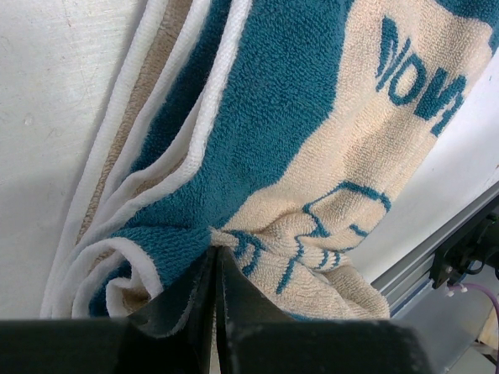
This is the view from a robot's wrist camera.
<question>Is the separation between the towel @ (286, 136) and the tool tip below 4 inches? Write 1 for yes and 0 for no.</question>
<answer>1</answer>
